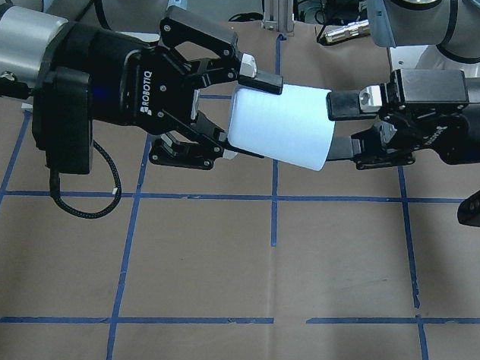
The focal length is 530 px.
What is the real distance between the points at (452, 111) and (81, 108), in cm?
28.4
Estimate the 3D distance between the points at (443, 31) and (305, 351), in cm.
61.7
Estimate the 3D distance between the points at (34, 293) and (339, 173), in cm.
56.4
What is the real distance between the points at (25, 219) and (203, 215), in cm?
30.8
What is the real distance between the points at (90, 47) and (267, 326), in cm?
52.7
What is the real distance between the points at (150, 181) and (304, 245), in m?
0.314
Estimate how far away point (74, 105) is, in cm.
37.7
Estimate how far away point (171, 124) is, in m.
0.465
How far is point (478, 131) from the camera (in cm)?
43.8
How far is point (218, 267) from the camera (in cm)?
89.8
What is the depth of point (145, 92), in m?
0.452
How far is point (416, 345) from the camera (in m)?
0.837
